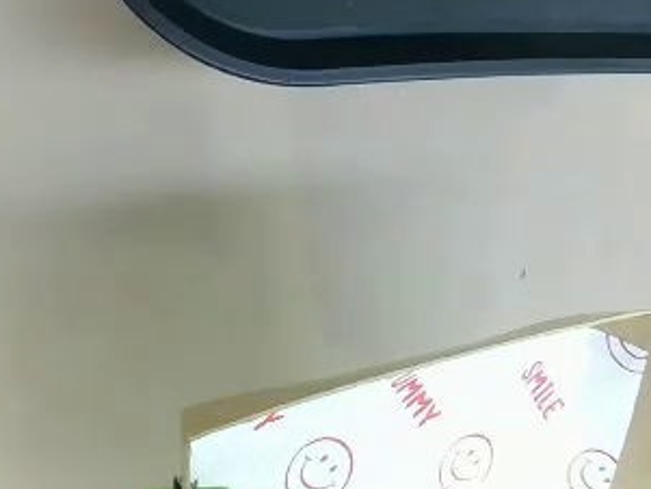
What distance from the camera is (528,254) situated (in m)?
0.387

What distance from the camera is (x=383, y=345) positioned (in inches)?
14.51

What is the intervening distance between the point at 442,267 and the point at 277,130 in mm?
102

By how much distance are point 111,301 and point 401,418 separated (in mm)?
196

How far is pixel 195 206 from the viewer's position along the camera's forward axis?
0.336 meters

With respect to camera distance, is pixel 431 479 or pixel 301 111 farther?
pixel 301 111

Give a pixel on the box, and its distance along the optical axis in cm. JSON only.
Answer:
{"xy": [457, 481], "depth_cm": 17.6}

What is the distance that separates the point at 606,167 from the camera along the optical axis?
0.395m

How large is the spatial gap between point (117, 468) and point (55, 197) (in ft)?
0.412

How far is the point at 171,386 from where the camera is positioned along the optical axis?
0.341 m

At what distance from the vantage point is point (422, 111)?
1.188 ft

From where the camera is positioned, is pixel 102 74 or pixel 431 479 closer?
pixel 431 479

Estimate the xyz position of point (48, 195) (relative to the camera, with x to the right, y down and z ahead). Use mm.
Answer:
(-116, -21, 316)

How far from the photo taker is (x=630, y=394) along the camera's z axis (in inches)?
7.67

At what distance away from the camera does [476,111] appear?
1.214ft

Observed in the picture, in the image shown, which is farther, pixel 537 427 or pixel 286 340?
pixel 286 340

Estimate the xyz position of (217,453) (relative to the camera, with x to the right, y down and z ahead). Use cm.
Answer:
(-2.1, 4.2, 15.1)

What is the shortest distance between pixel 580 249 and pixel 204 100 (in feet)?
0.674
